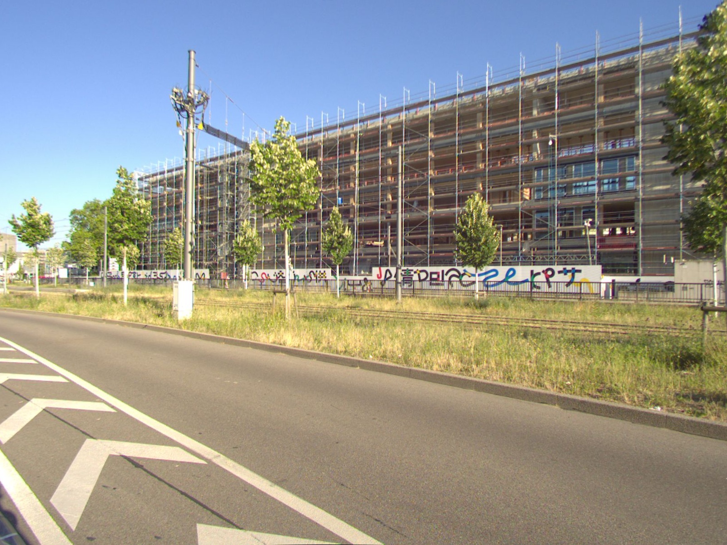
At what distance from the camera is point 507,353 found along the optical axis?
8694 mm

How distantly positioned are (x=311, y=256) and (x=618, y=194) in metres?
34.7

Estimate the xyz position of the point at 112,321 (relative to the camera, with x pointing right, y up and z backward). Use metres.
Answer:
(-7.98, -1.53, -13.88)

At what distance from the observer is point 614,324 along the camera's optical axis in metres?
17.6

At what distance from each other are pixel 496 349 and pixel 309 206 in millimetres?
6750

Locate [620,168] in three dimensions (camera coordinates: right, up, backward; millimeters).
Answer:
(21633, 8511, -39929)

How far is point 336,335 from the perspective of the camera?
391 inches

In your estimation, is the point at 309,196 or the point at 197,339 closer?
the point at 197,339

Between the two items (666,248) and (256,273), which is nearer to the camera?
(666,248)

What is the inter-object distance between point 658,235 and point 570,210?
281 inches

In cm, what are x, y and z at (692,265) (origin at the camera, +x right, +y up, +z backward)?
(2204, 45, -3223)

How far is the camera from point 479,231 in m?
25.1

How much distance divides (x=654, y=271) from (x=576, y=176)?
32.3 ft

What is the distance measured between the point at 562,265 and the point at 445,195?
17.8m

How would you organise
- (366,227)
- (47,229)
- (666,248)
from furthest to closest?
(366,227), (666,248), (47,229)

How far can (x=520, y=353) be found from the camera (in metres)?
8.62

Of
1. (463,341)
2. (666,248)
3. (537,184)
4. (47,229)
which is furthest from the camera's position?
(537,184)

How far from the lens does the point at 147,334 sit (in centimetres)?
1159

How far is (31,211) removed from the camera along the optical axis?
24.3 meters

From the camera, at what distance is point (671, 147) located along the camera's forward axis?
8.37m

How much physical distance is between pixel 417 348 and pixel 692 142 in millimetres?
5537

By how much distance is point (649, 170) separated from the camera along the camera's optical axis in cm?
3742

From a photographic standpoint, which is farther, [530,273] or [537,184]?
[537,184]
